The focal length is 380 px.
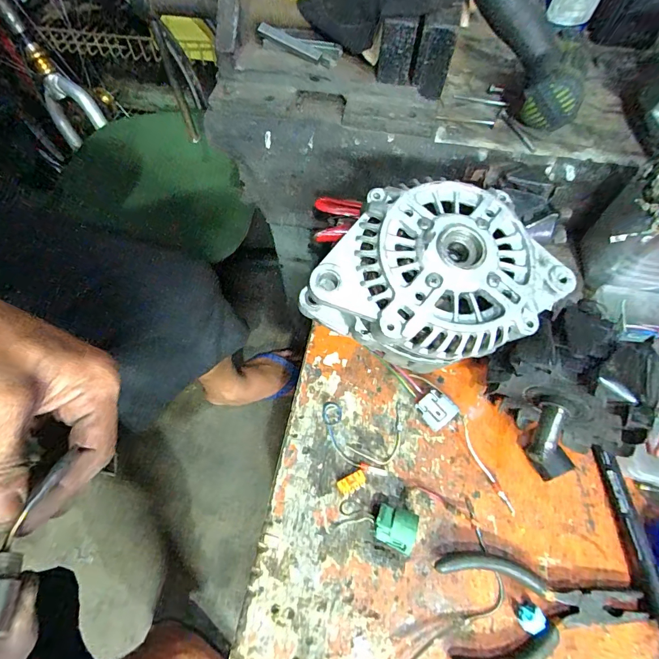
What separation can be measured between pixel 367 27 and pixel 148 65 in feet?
2.369

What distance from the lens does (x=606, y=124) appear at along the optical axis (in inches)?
16.00

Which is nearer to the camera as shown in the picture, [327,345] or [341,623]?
[341,623]

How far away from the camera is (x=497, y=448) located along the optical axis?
13.39 inches

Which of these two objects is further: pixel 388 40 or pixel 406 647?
pixel 388 40

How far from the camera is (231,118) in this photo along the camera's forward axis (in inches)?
16.24

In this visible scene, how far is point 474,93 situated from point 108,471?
903mm

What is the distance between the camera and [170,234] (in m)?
0.880

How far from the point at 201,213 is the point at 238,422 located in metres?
0.476

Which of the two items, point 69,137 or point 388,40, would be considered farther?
point 69,137

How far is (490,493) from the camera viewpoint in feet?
1.067

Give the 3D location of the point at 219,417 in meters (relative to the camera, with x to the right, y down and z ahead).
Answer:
(-0.242, 0.184, 0.836)

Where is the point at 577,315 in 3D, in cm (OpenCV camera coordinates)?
(17.6, -1.3, 28.6)

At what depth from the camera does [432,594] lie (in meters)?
0.295

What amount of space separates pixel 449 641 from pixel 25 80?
1.337 m

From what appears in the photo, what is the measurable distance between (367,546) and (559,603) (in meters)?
0.131

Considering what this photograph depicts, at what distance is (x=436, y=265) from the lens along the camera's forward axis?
0.258 m

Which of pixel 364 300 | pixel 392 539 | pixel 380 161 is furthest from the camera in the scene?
pixel 380 161

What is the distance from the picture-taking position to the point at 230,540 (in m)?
0.744

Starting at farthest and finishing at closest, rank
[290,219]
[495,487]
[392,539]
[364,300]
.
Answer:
[290,219], [495,487], [392,539], [364,300]

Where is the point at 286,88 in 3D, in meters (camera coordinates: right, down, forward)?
(-0.049, -0.272, 0.400)

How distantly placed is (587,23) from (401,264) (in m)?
0.484

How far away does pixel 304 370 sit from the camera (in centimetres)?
36.4
